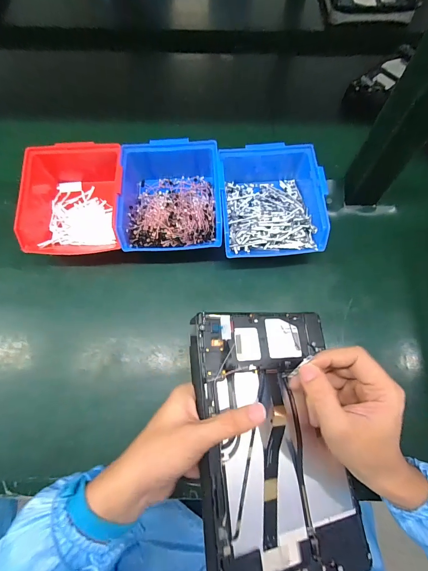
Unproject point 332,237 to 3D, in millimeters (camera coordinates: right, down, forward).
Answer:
(157, -64, 401)

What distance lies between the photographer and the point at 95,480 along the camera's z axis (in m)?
0.252

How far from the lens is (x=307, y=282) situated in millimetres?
392

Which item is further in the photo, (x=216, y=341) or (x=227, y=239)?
(x=227, y=239)

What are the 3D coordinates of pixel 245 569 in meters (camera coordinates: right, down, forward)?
(0.025, 0.220, 0.232)

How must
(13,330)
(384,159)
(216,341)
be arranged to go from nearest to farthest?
(216,341) → (384,159) → (13,330)

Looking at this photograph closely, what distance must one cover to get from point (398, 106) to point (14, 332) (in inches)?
19.29

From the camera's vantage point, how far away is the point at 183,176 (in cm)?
43.5

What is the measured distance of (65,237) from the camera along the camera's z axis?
403 mm

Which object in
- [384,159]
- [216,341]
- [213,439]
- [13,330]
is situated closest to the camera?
[213,439]

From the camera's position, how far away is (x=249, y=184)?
435mm

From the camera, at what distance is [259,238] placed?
0.378m

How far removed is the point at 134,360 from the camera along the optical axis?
14.14 inches

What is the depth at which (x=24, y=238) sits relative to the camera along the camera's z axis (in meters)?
0.360

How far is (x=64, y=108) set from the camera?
1045 millimetres

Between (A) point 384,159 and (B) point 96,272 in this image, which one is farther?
(B) point 96,272

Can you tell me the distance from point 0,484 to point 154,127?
39.56 inches

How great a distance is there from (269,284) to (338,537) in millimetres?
263

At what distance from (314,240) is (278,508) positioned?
0.282 metres

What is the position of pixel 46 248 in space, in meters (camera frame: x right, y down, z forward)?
(-0.213, -0.047, 0.388)

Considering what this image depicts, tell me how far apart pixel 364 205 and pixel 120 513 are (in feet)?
1.432

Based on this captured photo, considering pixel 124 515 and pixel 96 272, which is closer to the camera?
pixel 124 515

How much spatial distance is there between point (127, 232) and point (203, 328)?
161mm
